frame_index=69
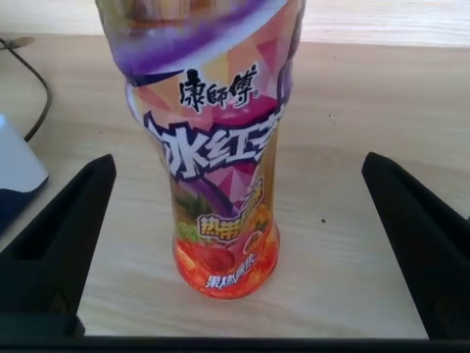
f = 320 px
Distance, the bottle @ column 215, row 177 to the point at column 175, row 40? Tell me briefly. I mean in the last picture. approx 51 mm
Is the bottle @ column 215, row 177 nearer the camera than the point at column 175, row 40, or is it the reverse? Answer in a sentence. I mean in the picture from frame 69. The point at column 175, row 40 is in front.
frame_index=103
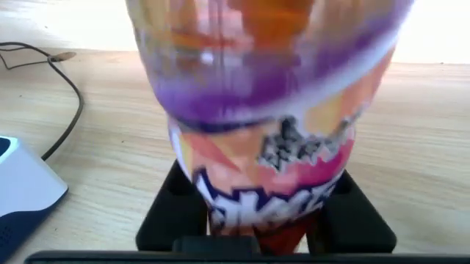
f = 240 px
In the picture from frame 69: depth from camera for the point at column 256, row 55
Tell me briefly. Depth: 86 mm.
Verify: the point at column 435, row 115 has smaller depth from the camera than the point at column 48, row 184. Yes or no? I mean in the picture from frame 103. no
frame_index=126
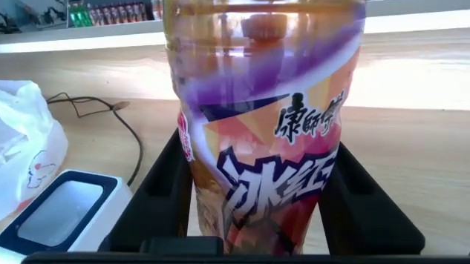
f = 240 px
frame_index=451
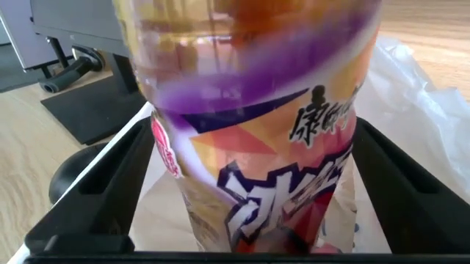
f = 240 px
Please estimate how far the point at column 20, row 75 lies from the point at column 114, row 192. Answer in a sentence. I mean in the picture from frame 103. They're about 361 mm apart.
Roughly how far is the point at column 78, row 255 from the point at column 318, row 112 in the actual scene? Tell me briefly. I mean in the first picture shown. approx 265 mm
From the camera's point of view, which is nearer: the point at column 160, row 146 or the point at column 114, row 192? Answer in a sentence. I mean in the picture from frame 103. The point at column 114, row 192 is closer.
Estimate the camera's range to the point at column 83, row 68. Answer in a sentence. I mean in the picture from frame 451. It's roughly 486 mm from the lens.
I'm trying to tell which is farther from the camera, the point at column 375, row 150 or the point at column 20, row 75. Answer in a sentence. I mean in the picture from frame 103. The point at column 20, row 75 sits farther back.
